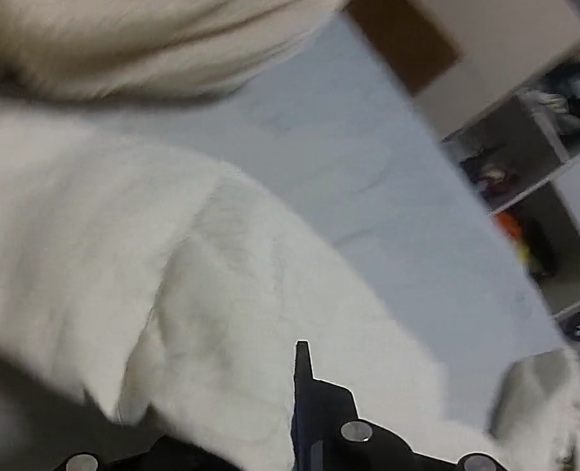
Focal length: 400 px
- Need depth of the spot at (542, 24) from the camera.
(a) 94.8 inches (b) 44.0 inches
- (b) 44.0 inches
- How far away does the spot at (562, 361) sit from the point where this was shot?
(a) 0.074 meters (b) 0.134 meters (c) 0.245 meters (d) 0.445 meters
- (d) 0.445 meters
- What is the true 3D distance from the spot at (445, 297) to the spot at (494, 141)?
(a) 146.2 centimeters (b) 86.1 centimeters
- (a) 146.2 centimeters
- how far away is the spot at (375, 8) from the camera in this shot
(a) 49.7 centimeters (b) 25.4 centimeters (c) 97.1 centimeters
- (c) 97.1 centimeters
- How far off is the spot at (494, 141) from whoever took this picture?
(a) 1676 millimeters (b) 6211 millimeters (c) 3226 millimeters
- (a) 1676 millimeters
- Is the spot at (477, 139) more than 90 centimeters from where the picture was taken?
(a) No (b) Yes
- (b) Yes
